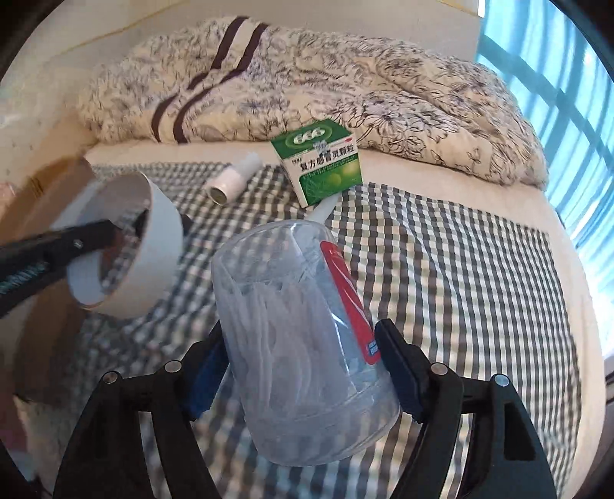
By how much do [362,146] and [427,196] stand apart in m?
0.167

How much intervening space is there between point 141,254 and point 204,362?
6.1cm

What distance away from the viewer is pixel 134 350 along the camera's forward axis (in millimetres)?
180

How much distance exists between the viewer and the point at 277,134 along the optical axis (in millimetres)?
418

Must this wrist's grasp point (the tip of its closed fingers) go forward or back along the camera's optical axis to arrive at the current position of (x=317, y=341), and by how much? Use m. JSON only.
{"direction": "back", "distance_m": 0.049}

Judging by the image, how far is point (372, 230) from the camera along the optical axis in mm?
277

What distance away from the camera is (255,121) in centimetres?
40.5

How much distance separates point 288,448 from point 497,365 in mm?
240

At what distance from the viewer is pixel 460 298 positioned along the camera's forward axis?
22.4 cm

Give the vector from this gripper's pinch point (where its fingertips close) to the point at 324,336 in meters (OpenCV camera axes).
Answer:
(0.005, -0.009, -0.048)

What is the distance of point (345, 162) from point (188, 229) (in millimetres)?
217

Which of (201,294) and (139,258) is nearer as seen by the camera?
(139,258)

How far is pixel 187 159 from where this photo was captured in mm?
412

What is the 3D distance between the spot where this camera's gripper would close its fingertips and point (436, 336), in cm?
14.7

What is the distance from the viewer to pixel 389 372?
0.081 metres

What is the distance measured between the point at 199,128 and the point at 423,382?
0.563 m

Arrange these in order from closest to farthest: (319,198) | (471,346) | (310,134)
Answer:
(471,346), (310,134), (319,198)

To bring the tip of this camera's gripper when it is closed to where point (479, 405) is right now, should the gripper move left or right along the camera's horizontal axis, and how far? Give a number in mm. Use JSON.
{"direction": "right", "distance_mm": 59}

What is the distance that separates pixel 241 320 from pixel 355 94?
0.523 metres

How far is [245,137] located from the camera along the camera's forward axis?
16.99 inches

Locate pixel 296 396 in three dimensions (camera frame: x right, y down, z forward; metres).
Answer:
(-0.003, 0.047, 0.072)

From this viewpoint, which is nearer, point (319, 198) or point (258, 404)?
point (258, 404)

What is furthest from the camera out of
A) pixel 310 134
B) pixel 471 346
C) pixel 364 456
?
pixel 310 134

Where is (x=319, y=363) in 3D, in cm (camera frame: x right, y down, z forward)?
(0.4, 3.6, 7.7)

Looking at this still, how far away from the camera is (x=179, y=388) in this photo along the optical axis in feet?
0.202

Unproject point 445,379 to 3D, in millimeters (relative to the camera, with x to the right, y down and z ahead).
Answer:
(47, 41, 62)
